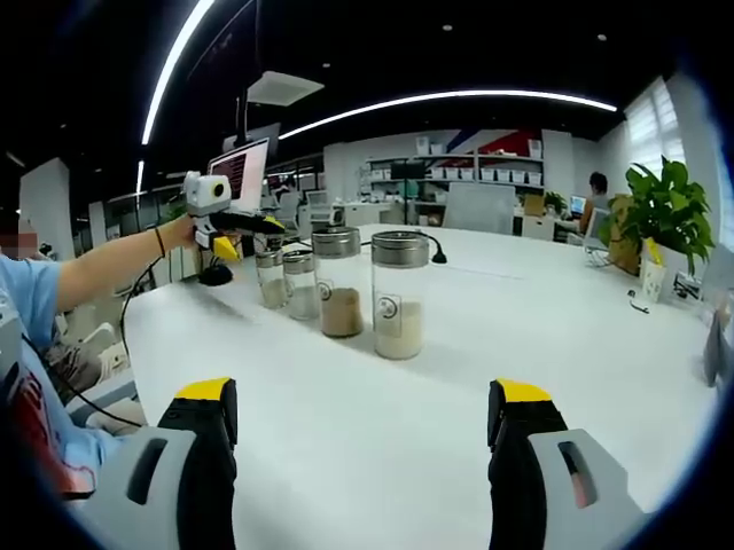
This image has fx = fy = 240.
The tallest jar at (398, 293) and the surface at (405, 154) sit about 5.6 m from each other.
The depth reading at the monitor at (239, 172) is 0.7 m.
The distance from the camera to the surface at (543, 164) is 3.4 m.
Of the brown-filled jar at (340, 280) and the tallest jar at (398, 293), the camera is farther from the brown-filled jar.
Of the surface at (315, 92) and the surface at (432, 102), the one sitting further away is the surface at (432, 102).
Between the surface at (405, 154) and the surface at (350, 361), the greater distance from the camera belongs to the surface at (405, 154).
